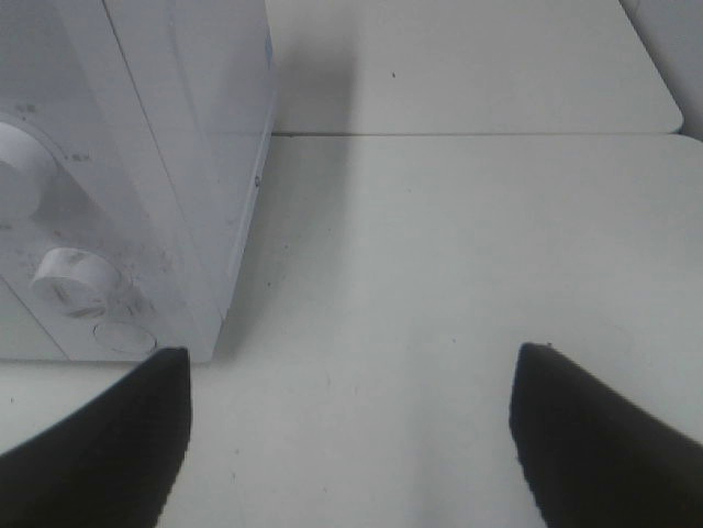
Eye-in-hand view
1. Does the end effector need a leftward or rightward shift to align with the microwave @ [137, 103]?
Left, as far as I can tell.
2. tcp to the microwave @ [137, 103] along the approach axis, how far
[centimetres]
14.4 cm along the approach axis.
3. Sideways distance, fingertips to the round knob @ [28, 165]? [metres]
Just about 0.123 m left.
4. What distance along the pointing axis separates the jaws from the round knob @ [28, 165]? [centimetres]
Around 11.2 cm to go.
